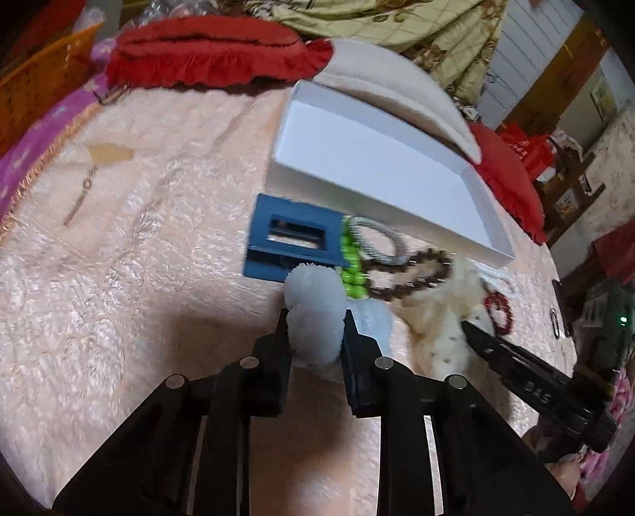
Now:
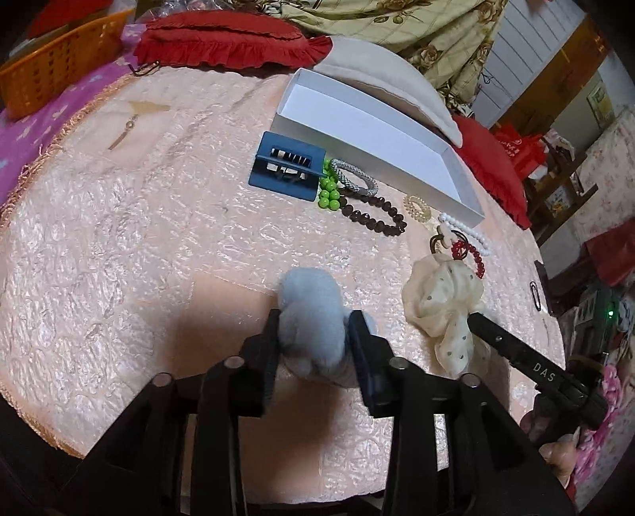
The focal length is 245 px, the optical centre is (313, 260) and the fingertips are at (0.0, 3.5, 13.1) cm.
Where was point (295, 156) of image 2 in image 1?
[303, 226]
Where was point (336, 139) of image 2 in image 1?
[354, 193]
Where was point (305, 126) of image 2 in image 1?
[314, 177]
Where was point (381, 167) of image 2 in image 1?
[409, 220]
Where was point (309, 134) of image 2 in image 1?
[319, 187]
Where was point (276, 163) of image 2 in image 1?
[278, 244]
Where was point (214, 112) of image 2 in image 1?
[189, 158]
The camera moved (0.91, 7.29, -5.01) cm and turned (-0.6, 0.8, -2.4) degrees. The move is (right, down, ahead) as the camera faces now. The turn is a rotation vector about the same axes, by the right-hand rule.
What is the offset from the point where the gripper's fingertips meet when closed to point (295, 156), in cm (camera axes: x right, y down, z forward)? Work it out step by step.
Match in image 1: (303, 226)
Lens distortion: too large to triangulate
Depth ≈ 21.5 cm
Right of the camera ≈ -1.7 cm
Down from the camera ≈ -9.8 cm
Offset = (right, down, depth) − fingertips = (-1.7, -9.8, 21.5) − (0.0, 3.5, 13.1) = (-1.7, -13.3, 8.4) cm
Between the fingers? no
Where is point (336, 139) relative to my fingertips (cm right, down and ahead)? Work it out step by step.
Match in image 1: (354, 193)
Lens distortion: too large to triangulate
Depth ≈ 23.5 cm
Right of the camera ≈ 2.4 cm
Down from the camera ≈ -12.7 cm
Offset = (right, down, depth) − fingertips = (2.4, -12.7, 23.5) − (0.0, 3.5, 13.1) = (2.4, -16.2, 10.4) cm
Between the fingers? no
